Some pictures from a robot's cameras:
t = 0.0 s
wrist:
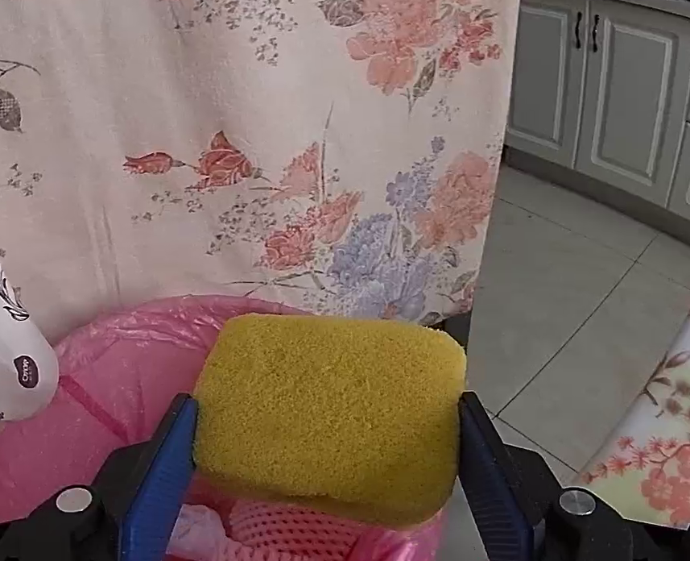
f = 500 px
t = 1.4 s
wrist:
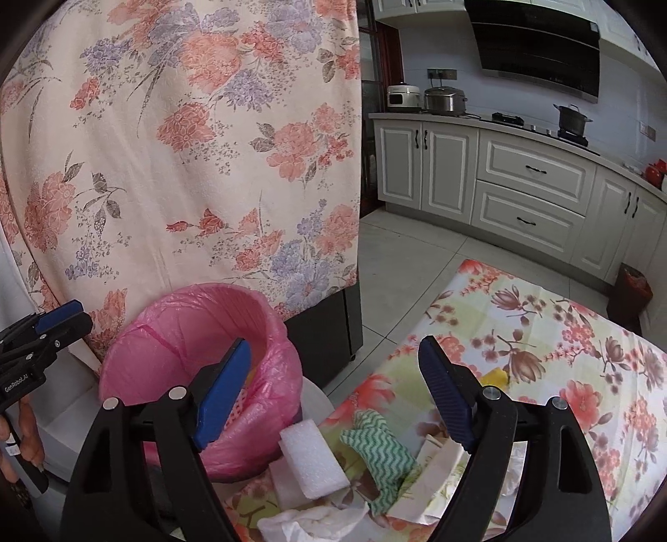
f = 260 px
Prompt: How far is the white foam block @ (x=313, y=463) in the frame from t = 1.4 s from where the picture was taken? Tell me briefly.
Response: About 13.3 centimetres from the camera.

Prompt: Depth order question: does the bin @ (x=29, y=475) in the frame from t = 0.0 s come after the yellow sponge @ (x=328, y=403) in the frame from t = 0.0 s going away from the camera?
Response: yes

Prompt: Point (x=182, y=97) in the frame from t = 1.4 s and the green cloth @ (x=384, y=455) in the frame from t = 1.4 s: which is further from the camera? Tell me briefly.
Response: That's point (x=182, y=97) in the frame from t = 1.4 s.

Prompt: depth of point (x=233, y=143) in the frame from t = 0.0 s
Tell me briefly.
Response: Roughly 33.7 centimetres from the viewpoint.

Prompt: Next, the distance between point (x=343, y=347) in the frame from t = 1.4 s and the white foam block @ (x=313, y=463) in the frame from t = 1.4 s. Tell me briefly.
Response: Approximately 74.0 centimetres.

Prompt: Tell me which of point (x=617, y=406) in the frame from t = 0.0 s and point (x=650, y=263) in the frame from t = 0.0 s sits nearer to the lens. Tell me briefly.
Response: Should be point (x=617, y=406) in the frame from t = 0.0 s.

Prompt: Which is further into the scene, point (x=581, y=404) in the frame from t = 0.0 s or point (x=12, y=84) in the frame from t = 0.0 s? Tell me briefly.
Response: Point (x=581, y=404) in the frame from t = 0.0 s, by depth.

